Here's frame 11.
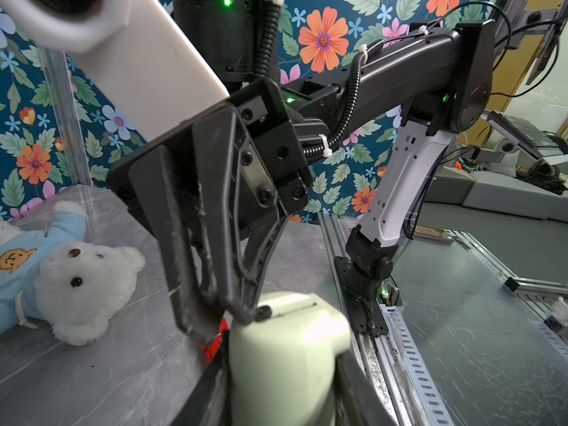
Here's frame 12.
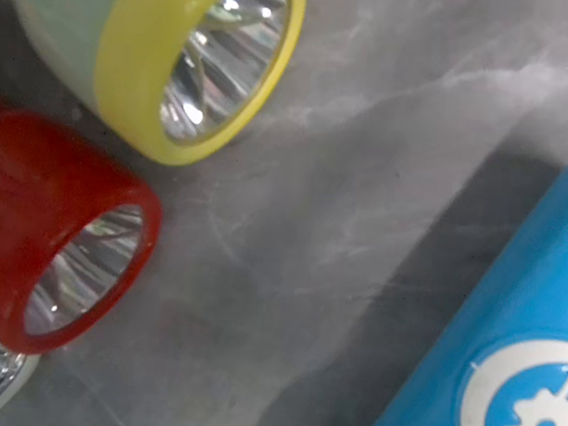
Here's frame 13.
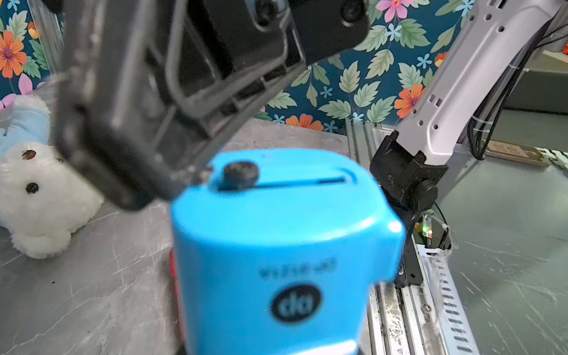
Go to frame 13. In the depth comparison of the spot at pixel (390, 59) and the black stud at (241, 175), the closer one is the black stud at (241, 175).
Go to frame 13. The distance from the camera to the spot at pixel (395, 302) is 418 millimeters.
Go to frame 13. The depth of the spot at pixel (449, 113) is 344 millimeters.
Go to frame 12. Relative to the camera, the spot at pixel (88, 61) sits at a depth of 102 millimeters.
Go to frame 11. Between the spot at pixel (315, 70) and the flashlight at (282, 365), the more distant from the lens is the spot at pixel (315, 70).
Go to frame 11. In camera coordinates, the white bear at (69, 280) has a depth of 327 millimeters.
